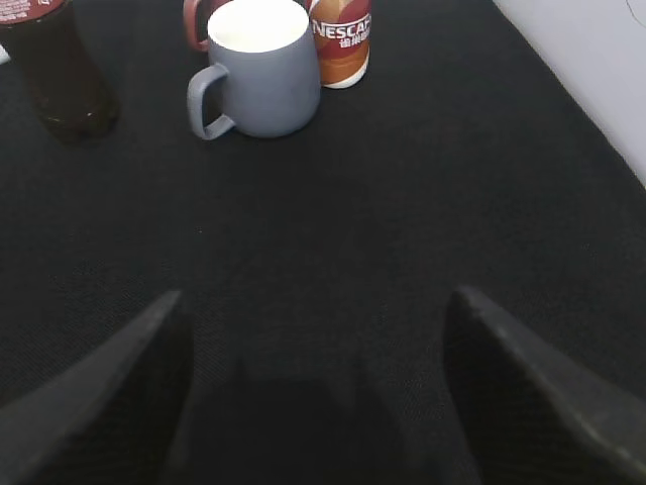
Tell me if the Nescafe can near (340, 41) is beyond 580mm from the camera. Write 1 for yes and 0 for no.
0
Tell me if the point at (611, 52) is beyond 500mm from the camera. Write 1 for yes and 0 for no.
0
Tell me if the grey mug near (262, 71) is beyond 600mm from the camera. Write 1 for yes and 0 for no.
0
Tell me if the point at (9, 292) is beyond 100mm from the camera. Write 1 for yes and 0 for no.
1
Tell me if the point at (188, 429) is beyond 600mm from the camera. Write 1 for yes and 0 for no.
0
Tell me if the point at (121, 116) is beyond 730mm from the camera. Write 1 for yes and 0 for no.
0
